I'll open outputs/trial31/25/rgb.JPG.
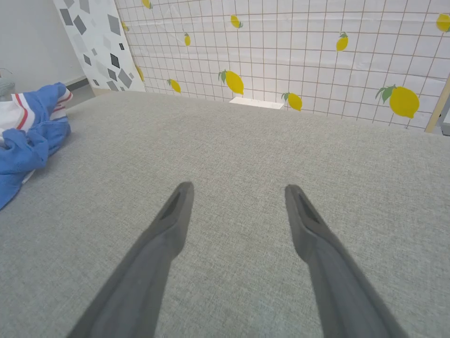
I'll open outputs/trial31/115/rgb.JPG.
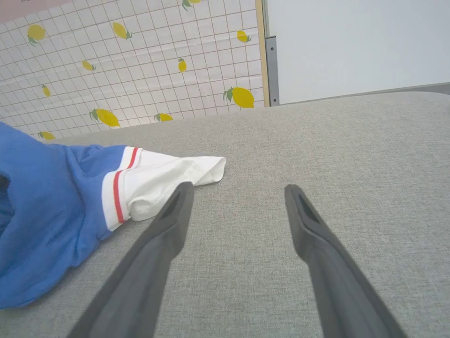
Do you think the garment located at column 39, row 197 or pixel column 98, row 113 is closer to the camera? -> the garment located at column 39, row 197
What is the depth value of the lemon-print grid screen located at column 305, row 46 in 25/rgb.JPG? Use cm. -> about 66.1 centimeters
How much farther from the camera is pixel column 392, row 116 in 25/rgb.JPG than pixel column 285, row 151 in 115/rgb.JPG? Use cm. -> 35.7 centimeters
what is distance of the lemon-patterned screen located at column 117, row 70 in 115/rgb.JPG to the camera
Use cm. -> about 80.6 centimeters
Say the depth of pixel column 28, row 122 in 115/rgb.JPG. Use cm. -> about 96.3 centimeters
